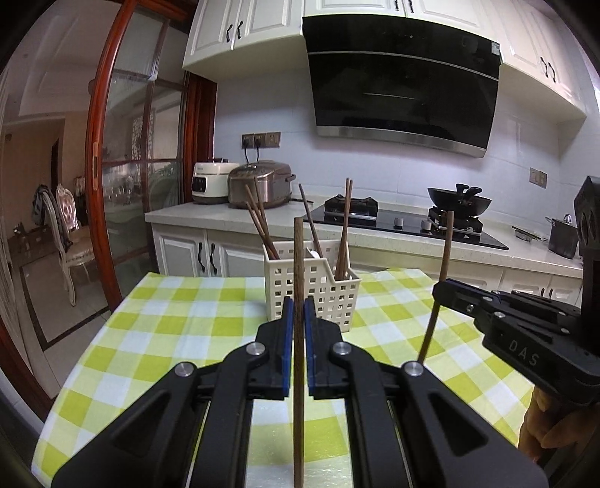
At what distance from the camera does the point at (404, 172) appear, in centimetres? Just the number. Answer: 109.7
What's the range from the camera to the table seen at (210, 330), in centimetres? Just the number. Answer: 37.4
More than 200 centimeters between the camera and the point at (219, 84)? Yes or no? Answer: no
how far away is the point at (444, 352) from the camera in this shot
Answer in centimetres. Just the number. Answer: 31.8
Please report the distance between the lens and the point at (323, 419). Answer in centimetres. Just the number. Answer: 22.2
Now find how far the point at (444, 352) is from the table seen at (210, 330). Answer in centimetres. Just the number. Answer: 42.0
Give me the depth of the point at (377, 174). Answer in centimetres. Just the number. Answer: 114.5
